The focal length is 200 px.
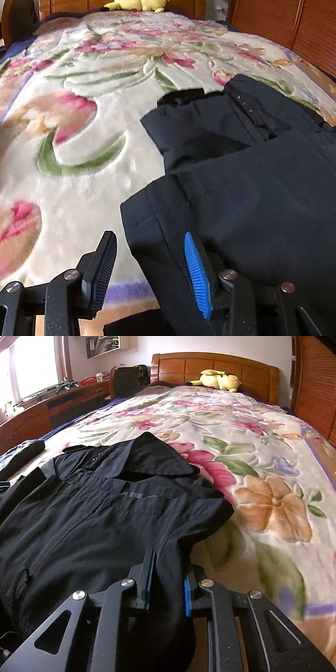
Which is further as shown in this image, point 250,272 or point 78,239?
point 78,239

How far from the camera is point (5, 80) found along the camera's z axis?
13.77 inches

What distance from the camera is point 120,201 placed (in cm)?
16.8

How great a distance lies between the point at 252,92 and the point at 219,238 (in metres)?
0.294

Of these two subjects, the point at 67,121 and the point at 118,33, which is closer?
the point at 67,121

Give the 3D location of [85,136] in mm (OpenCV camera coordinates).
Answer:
(-96, -38, 221)

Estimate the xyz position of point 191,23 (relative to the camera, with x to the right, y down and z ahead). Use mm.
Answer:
(174, -975, 1100)

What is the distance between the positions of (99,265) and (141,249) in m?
0.047

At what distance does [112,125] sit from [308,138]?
23.1 centimetres

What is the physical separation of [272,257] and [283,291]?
0.062 m

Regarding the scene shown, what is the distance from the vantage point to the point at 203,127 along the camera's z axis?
0.227 meters

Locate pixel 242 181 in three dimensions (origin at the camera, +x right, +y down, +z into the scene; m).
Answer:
(0.061, 0.010, 0.157)

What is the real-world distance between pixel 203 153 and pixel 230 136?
55 millimetres

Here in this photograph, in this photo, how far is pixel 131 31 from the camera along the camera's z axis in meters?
0.730

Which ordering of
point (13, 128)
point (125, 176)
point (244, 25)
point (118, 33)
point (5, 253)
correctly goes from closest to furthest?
1. point (5, 253)
2. point (125, 176)
3. point (13, 128)
4. point (118, 33)
5. point (244, 25)

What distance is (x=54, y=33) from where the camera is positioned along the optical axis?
791 millimetres

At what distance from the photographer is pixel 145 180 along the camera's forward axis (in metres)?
0.191

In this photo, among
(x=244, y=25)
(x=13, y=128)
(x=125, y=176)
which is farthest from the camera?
(x=244, y=25)

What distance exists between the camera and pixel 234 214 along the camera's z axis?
13.8 cm

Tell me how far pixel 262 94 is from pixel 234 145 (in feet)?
0.570

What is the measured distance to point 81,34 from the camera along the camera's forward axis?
673mm

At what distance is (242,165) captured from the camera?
6.54 inches

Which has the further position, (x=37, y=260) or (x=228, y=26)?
(x=228, y=26)
